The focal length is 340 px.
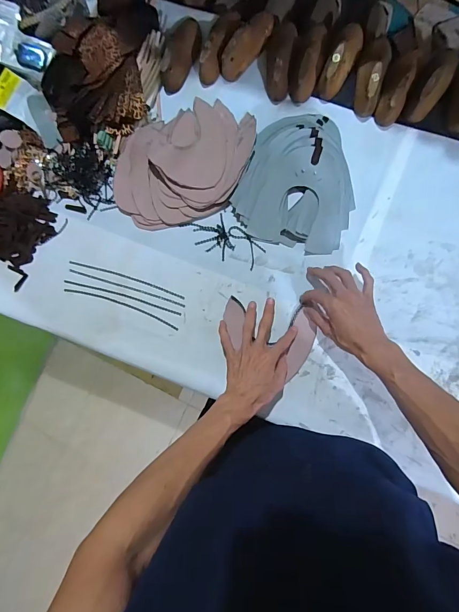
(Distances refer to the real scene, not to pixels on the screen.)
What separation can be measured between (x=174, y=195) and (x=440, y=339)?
1.757 feet

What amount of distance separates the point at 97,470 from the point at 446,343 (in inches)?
56.23

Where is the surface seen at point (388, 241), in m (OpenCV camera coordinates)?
(0.280, -0.114, 0.591)

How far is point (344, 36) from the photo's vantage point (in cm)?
58.6

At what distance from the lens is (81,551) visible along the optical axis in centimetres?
30.7

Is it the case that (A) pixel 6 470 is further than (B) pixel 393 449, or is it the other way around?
(A) pixel 6 470

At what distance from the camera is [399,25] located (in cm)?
73.4

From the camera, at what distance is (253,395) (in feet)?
1.65

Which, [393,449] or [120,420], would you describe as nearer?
[393,449]

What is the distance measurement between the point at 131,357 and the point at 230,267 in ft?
0.82

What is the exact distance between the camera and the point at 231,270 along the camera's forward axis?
62.1 centimetres

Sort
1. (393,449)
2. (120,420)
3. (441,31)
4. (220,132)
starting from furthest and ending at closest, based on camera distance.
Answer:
(120,420) > (441,31) > (220,132) > (393,449)

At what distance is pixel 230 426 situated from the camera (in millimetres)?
454

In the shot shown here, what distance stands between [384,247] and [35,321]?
66.2cm

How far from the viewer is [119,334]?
2.094 feet

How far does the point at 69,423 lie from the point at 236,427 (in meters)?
1.27

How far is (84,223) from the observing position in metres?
0.66

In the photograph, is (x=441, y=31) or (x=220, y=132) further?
(x=441, y=31)

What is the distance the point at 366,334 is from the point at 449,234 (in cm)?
26.4

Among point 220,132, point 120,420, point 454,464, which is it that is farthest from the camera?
point 120,420

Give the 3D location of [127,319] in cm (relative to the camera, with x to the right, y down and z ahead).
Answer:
(-19.6, 2.5, 64.1)

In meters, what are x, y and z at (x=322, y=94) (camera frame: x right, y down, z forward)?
(0.165, -0.375, 0.596)

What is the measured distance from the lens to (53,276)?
2.146 feet
